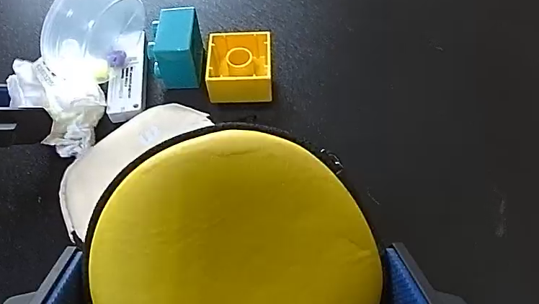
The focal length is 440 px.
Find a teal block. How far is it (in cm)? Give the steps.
Location: (176, 47)
Opposite edges: (171, 8), (179, 89)
Size in pixels = √((179 − 171)² + (89 − 8)²) = 81 px
Physical size ≈ 4.3 cm
Distance = focal length × physical size ÷ size in pixels = 440 × 4.3 ÷ 81 = 23.4 cm
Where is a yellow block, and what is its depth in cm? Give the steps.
Location: (238, 68)
Opposite edges: (205, 69), (272, 66)
Size in pixels = √((272 − 205)² + (69 − 66)²) = 67 px
Physical size ≈ 3.3 cm
Distance = focal length × physical size ÷ size in pixels = 440 × 3.3 ÷ 67 = 21.7 cm
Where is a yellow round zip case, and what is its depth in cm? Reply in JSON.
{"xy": [231, 270], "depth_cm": 9.6}
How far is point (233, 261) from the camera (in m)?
0.097
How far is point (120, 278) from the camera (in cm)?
9.8
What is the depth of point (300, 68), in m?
0.239
